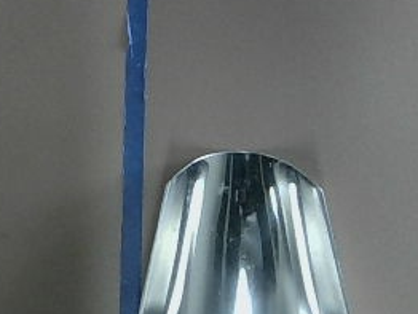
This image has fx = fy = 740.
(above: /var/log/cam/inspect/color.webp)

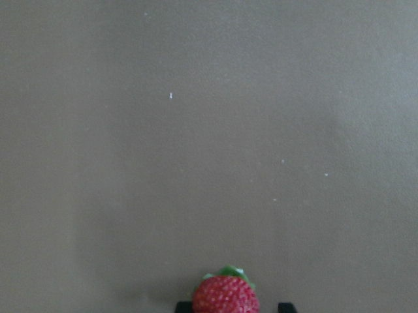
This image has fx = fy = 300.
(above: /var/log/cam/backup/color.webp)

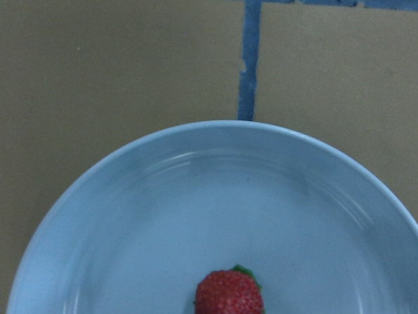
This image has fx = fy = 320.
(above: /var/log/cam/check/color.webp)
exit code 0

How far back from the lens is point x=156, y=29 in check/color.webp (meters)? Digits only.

0.184

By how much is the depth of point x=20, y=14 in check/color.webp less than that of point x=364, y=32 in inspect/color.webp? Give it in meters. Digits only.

0.164

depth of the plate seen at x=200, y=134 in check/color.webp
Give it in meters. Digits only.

0.155

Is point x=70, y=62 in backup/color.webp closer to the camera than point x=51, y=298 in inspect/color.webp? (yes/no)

Yes.

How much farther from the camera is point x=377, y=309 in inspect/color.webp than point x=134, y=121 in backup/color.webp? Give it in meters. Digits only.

0.208

